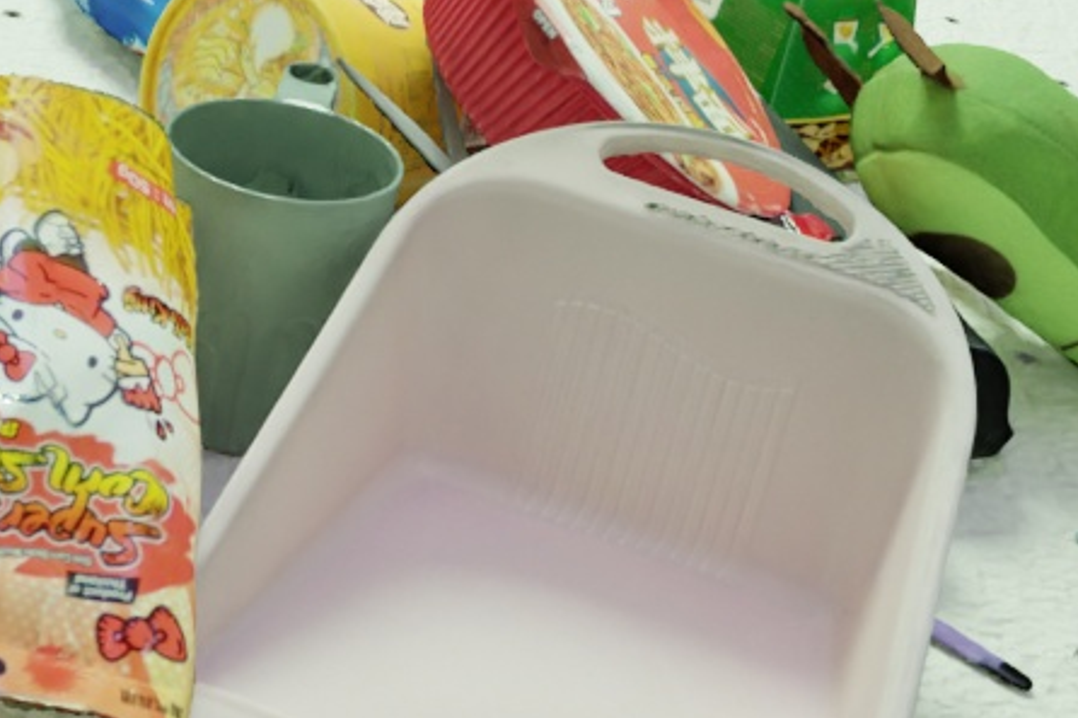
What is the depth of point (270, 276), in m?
0.764
